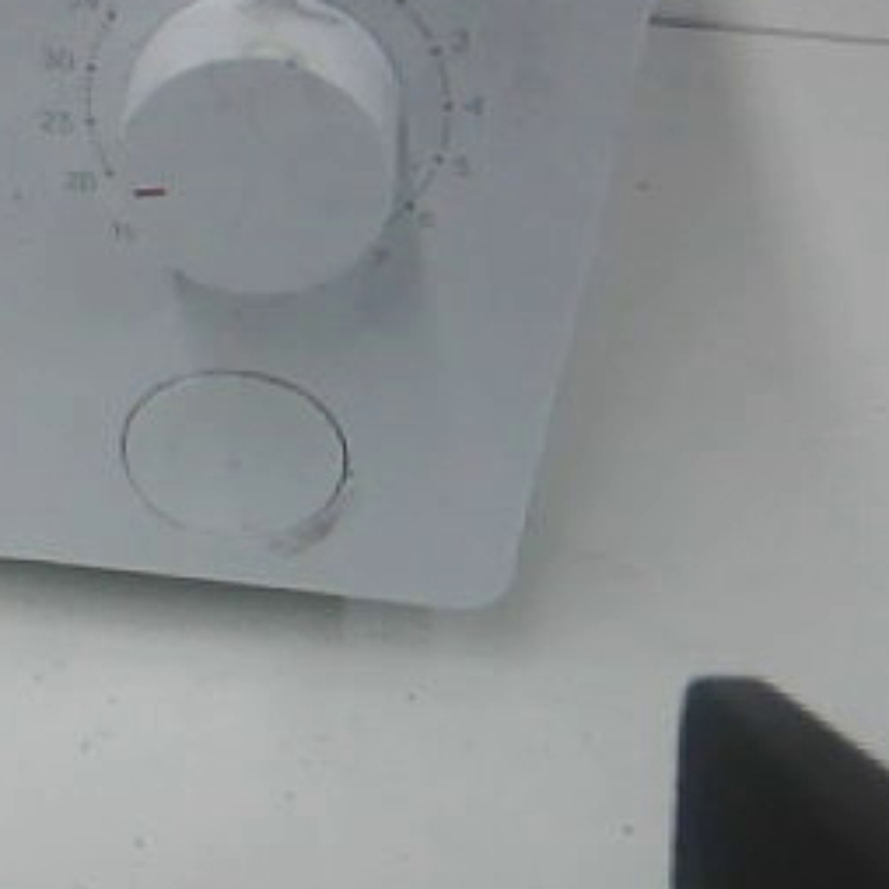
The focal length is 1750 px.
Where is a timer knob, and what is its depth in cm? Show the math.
Pixel: (264, 141)
Edges: (120, 143), (400, 143)
Apparent size = 400 - 120 = 280 px
Physical size: about 3.5 cm
Depth = focal length * physical size / apparent size = 1750 * 3.5 / 280 = 21.9 cm
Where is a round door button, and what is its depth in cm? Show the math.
Pixel: (239, 463)
Edges: (124, 458), (344, 458)
Apparent size = 344 - 124 = 220 px
Physical size: about 3.5 cm
Depth = focal length * physical size / apparent size = 1750 * 3.5 / 220 = 27.8 cm
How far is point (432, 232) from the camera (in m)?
0.243
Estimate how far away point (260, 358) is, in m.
0.260
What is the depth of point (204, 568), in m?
0.289
